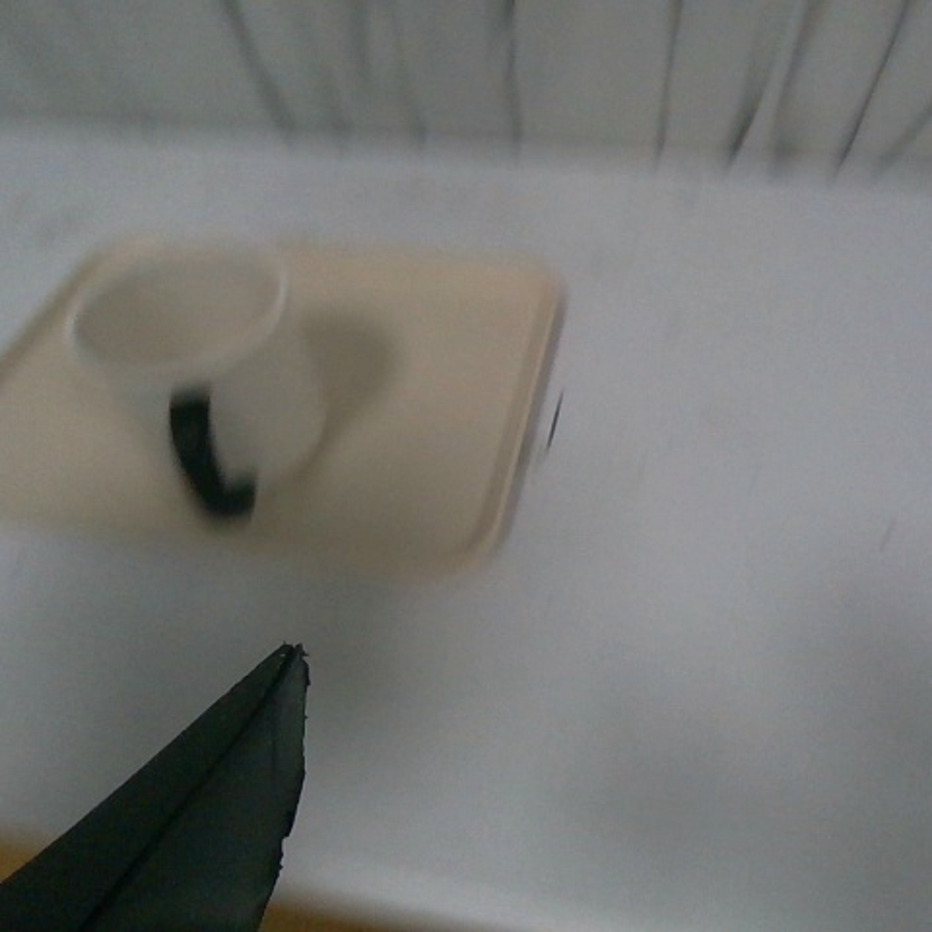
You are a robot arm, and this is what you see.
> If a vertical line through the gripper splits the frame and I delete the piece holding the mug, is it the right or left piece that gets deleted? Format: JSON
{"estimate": "left"}
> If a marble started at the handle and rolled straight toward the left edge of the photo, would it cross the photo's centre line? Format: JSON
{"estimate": "no"}
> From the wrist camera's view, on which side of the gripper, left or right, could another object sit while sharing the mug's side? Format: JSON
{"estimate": "left"}
